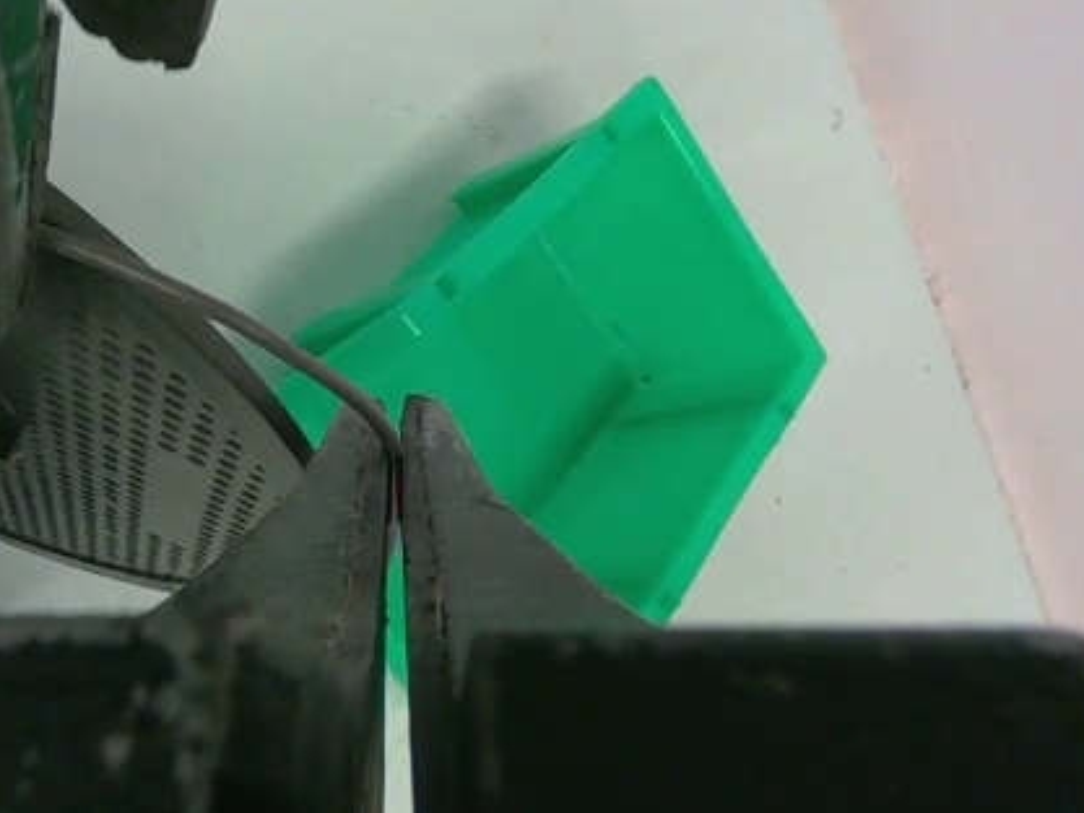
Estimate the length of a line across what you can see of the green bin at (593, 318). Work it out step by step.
Real span ≈ 13.7 cm
Edges: (455, 194), (771, 448)
Apparent span = sqrt((771 - 455)^2 + (448 - 194)^2) = 405 px
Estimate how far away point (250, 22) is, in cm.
37.3
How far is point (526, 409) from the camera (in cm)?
40.5
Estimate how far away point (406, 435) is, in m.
0.123
